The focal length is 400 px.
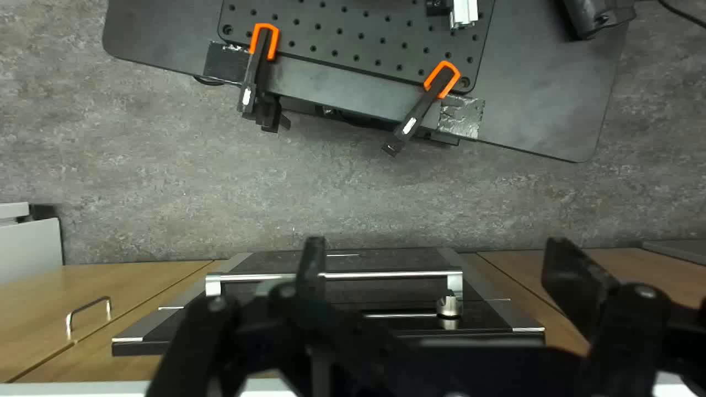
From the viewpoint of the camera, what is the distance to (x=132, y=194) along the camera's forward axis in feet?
4.406

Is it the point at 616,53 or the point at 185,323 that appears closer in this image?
the point at 185,323

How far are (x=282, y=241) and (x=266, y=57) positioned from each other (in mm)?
890

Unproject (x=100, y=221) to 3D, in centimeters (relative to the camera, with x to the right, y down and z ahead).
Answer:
(-84.9, 7.5, 135.2)

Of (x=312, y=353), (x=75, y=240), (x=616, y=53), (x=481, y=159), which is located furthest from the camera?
(x=75, y=240)

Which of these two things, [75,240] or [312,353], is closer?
[312,353]

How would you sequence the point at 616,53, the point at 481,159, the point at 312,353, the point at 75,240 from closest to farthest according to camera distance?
1. the point at 312,353
2. the point at 616,53
3. the point at 481,159
4. the point at 75,240

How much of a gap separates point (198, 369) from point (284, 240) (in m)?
1.241

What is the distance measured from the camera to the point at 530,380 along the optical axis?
0.085 m

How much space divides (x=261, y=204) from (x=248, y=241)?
0.127 meters

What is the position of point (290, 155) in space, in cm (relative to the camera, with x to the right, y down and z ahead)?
(-20.4, -13.9, 130.2)

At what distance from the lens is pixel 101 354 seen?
1.879 ft

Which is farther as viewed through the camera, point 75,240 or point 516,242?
point 75,240

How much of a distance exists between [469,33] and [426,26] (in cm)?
5.1

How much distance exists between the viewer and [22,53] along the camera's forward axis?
1334 mm

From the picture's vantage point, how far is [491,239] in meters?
1.273

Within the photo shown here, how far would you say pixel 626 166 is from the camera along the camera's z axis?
1263 millimetres

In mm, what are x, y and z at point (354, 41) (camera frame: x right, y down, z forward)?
(1, -187, 478)

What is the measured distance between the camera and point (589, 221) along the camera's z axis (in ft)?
4.162

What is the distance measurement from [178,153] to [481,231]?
1.011m

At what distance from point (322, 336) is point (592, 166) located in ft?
4.586

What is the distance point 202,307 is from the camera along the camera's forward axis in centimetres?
10.6

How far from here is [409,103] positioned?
484mm
